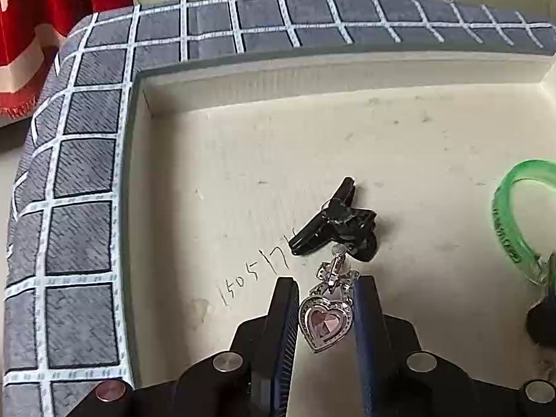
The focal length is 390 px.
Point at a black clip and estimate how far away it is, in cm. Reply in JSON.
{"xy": [341, 223], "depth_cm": 15.6}
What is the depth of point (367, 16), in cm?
28.8
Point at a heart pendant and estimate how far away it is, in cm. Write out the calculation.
Position in the image: (323, 319)
Opposite edges: (312, 294), (338, 341)
Span in the image = √((338 − 312)² + (341 − 294)²) = 54 px
Real span ≈ 1.8 cm
Depth = focal length × real span ÷ span in the image = 390 × 1.8 ÷ 54 = 13.0 cm
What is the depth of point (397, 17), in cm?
29.5
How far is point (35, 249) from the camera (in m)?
0.14
